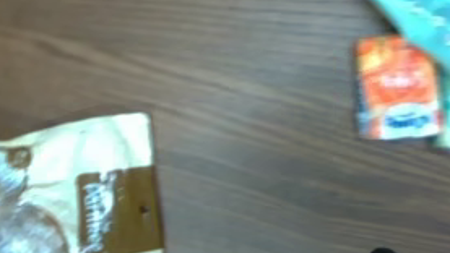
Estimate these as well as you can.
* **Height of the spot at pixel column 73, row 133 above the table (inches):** 0.7
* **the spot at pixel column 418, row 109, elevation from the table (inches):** 1.1
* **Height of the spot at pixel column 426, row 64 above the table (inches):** 1.1
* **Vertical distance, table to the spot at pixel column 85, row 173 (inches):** 0.9
